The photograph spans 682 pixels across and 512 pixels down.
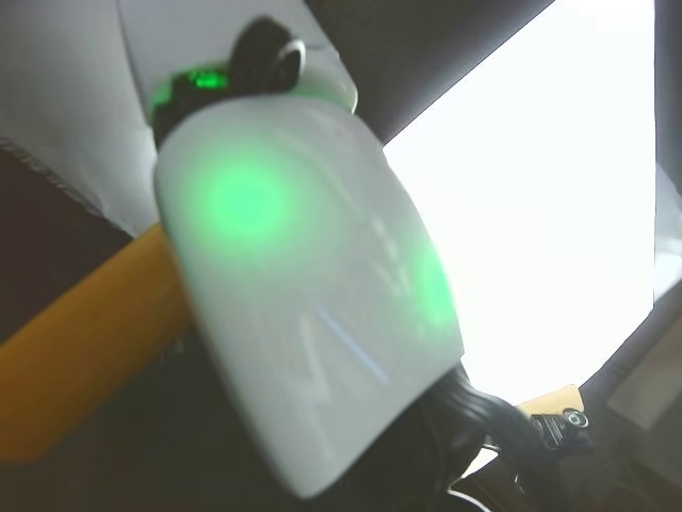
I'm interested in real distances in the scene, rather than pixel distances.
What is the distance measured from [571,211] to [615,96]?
14.0cm

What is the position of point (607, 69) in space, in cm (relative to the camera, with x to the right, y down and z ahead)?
(28.6, -24.6, 38.6)

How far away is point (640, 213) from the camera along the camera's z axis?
522 mm

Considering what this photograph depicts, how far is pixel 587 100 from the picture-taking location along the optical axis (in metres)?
0.40

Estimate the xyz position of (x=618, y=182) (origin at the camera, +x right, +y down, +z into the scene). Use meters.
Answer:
(0.365, -0.145, 0.475)

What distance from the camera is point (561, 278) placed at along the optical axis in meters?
0.51

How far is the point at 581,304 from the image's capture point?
55.1 centimetres

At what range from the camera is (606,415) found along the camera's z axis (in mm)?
1995

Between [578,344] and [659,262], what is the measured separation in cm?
20.6

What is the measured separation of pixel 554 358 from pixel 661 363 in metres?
1.86

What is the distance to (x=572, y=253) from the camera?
19.44 inches

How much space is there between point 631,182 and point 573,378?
34.6 cm

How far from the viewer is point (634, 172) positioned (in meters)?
0.48

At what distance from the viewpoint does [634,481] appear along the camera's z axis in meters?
1.87

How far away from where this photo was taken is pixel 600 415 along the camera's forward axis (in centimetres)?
201.1

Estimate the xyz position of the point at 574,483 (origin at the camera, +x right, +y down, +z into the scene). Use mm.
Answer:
(1295, 1157, 2017)

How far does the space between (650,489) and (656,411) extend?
0.43 meters
